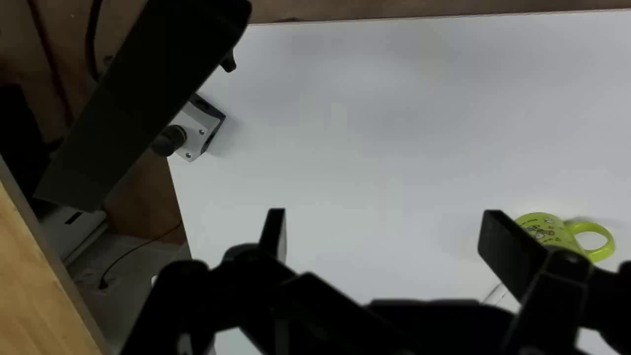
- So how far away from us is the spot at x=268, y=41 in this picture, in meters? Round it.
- 0.50 m.
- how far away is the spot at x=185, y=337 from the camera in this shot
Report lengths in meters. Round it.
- 0.08 m.
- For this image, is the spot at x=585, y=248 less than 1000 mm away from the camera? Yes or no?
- Yes.
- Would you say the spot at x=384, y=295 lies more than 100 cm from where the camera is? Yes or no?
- No.
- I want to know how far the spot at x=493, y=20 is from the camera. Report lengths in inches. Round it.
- 17 in.
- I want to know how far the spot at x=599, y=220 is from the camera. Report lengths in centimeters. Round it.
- 52 cm.
